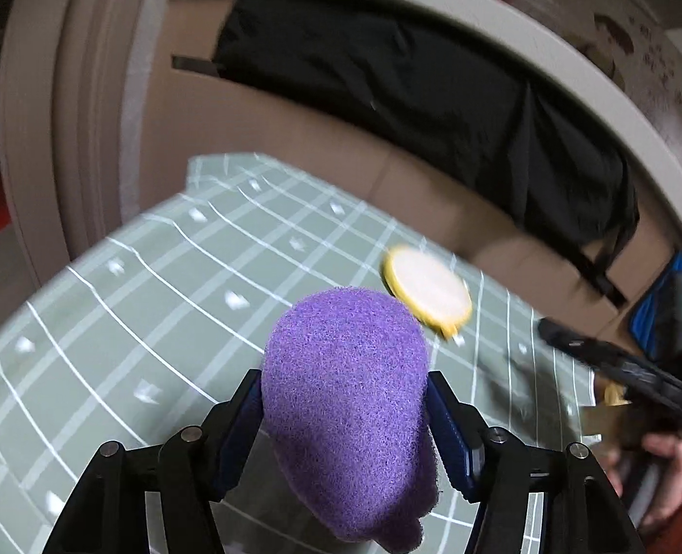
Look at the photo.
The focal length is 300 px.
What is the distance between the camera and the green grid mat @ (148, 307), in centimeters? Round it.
About 18 cm from the camera.
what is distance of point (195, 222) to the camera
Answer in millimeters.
About 257 mm.
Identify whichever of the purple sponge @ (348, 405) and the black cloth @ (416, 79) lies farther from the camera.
Farther: the black cloth
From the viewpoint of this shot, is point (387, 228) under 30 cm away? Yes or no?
No
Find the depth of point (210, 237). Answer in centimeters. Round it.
25 cm.
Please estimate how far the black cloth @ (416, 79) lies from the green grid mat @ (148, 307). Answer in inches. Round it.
14 in
